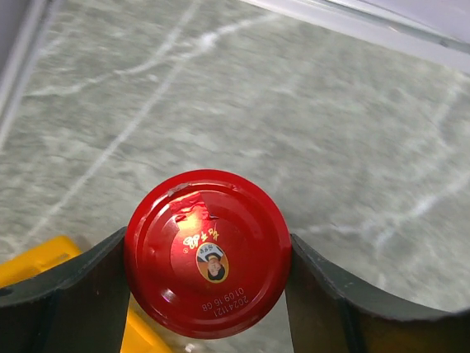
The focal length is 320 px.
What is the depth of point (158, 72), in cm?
27.1
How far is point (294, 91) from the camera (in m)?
0.27
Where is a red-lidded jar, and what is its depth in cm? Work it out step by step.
Position in the image: (208, 237)
Opposite edges: (208, 170), (208, 338)
Size in the image = 338 − 170 = 168 px
Physical size ≈ 6.4 cm
Depth = focal length × physical size ÷ size in the image = 320 × 6.4 ÷ 168 = 12.2 cm
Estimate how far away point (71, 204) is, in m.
0.27
